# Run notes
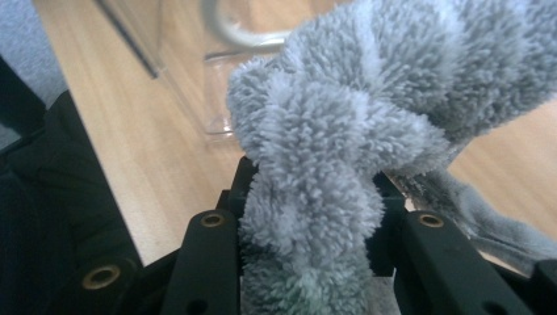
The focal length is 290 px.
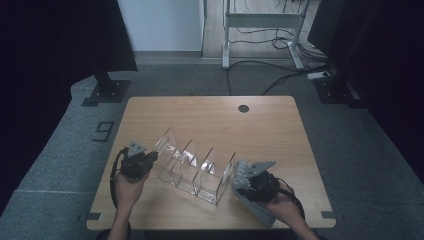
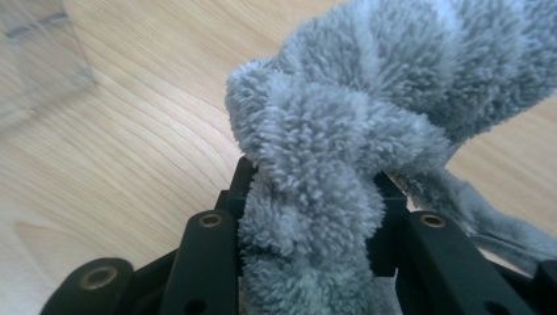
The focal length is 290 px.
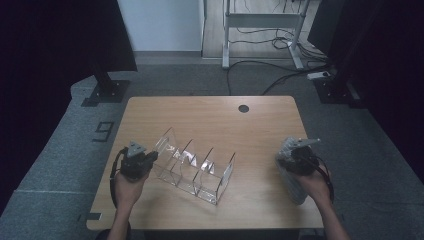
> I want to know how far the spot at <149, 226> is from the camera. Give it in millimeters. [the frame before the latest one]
177 millimeters
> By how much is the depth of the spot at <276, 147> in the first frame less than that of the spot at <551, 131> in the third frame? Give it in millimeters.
141 millimeters
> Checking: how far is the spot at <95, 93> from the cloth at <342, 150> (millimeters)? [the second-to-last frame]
212 millimeters
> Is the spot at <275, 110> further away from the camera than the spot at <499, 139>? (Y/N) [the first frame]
N
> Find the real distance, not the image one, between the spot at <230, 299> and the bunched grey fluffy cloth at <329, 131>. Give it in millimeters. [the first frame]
41 millimeters
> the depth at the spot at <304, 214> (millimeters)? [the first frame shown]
68 millimeters
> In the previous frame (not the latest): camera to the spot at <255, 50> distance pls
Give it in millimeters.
229 millimeters
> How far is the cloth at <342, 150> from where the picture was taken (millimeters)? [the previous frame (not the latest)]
68 millimeters
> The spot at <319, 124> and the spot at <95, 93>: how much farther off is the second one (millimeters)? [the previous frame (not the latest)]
143 millimeters
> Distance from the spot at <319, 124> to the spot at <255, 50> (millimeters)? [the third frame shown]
182 millimeters
